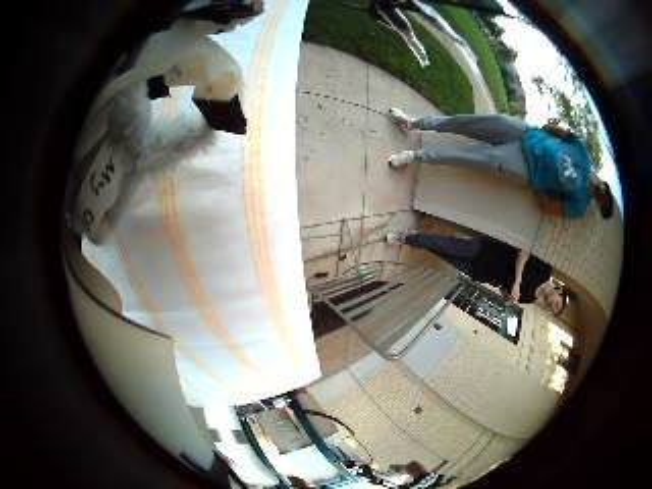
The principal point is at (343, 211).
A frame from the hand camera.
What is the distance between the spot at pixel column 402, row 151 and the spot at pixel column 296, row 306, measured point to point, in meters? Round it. Looks like 1.38 m.
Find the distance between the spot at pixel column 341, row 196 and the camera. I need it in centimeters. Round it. The spot at pixel column 341, row 196 sits about 102 cm away.
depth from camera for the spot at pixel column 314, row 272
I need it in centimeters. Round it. I'd estimate 108 cm.
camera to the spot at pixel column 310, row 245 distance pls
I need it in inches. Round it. It's 40 in away.
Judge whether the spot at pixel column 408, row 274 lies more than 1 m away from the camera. No
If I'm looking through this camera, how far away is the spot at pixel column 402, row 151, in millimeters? It's 1185 mm away.
